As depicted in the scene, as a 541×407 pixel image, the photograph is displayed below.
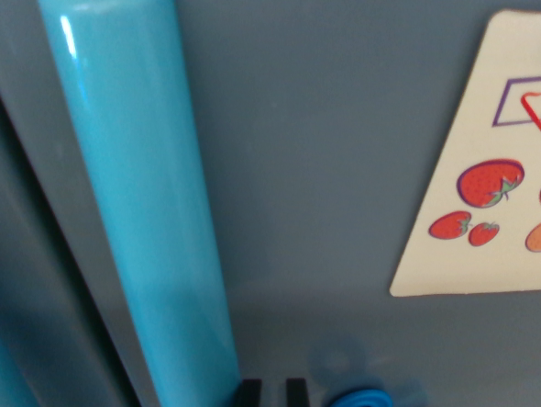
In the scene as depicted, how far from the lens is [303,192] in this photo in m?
0.133

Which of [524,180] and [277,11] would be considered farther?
[524,180]

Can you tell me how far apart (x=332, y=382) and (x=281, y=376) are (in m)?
0.018

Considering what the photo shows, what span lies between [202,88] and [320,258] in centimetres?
5.6

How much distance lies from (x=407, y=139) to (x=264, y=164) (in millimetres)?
34

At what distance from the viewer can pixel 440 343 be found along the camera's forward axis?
0.576 feet

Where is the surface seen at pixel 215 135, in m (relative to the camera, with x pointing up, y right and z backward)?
(0.015, -0.012, -0.121)

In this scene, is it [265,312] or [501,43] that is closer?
[501,43]

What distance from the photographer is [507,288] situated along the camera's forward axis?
0.166 metres

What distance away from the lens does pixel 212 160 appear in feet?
0.405

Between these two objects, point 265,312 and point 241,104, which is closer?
point 241,104

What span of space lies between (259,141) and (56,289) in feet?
0.201

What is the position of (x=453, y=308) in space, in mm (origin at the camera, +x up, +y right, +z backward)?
(-31, 54, -167)

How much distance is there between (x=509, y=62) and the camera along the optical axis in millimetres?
123

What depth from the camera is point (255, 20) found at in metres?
0.109

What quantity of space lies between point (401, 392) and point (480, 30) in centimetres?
12.2

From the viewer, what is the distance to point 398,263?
0.152 meters

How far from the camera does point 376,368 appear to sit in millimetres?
178

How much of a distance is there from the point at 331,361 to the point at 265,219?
6.1 centimetres

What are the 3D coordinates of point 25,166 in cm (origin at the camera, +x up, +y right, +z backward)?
(0.8, -5.2, -11.9)

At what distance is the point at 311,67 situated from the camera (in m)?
0.116
